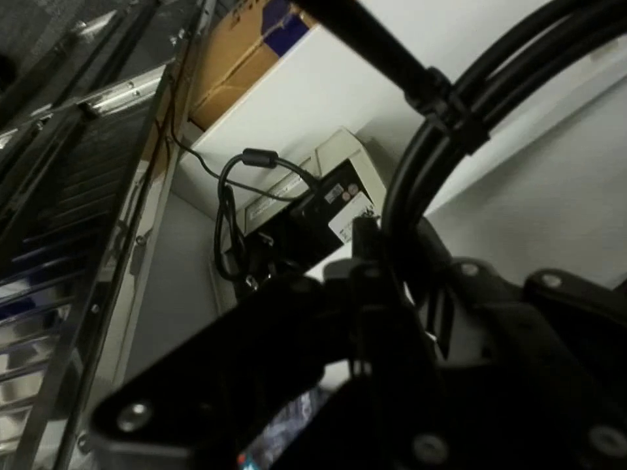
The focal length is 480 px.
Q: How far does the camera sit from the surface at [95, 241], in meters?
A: 0.416 meters
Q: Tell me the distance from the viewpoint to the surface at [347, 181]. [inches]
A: 19.8 inches
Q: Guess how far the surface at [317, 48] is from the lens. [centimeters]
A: 52.2 centimeters
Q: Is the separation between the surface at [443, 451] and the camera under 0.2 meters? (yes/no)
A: yes
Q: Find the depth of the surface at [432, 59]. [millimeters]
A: 537 millimeters
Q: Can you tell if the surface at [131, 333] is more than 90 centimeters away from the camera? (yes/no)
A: no
